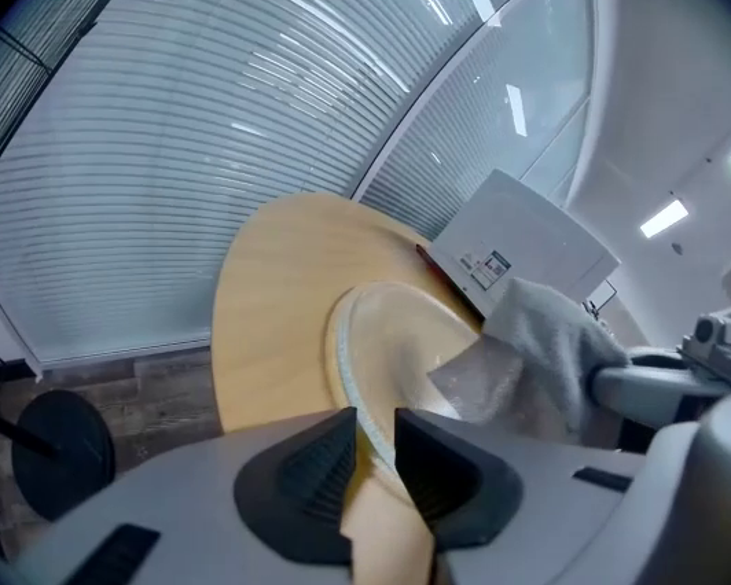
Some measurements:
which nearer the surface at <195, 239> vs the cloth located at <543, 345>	The cloth located at <543, 345>.
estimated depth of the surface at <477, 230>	38 centimetres.
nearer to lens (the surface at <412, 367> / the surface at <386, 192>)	The surface at <412, 367>.
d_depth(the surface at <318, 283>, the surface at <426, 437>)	11 centimetres.
